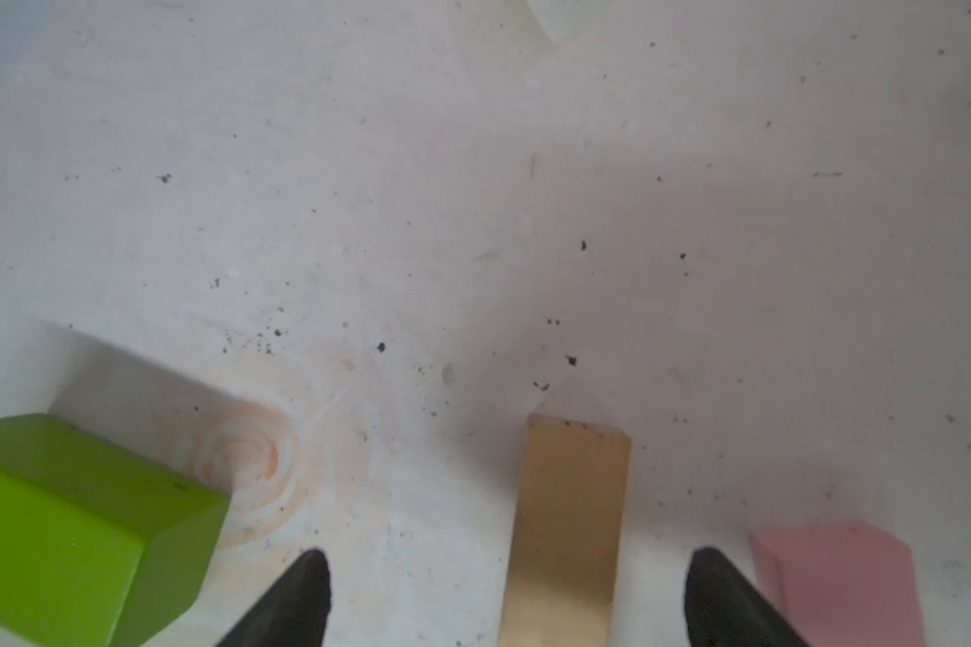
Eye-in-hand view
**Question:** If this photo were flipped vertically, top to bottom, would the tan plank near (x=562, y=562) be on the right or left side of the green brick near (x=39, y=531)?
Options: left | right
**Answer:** right

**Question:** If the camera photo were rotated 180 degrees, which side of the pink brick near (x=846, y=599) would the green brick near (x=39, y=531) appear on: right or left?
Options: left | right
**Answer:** right

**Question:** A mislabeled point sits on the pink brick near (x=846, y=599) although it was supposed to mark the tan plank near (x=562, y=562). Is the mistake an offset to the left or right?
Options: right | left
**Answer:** right

